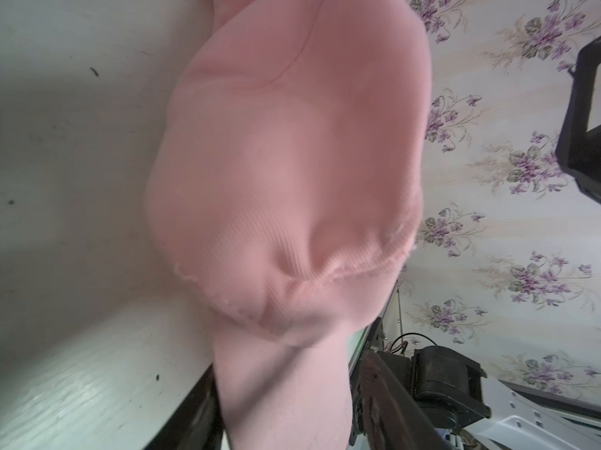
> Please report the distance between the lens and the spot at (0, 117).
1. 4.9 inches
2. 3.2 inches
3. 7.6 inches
2
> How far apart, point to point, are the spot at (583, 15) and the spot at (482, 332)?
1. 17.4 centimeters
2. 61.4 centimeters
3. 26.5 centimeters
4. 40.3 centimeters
2
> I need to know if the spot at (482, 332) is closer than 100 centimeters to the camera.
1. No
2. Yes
2
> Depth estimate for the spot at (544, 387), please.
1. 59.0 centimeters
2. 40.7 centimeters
1
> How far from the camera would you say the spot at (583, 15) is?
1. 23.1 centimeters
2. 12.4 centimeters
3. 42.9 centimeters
3
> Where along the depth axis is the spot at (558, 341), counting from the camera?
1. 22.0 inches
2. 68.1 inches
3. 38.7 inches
1
